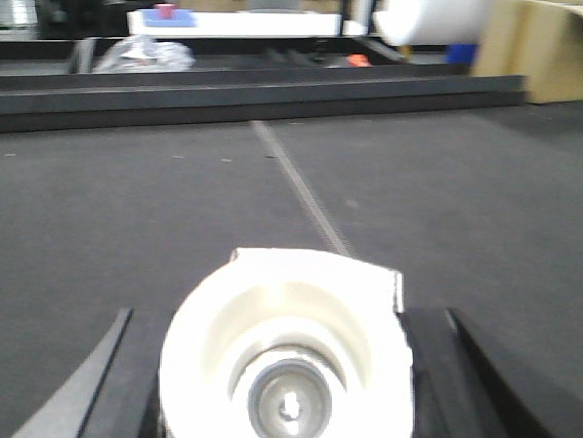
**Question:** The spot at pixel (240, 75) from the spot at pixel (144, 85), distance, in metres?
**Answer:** Around 0.246 m, point to point.

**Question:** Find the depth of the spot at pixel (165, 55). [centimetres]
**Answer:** Depth: 165.2 cm.

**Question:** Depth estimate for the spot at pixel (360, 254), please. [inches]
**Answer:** It's roughly 28.5 in from the lens.

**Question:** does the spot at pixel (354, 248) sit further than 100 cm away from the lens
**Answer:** nope

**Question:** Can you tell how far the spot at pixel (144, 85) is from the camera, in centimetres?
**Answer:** Close to 129.5 cm.

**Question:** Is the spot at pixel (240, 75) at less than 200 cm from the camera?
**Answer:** yep

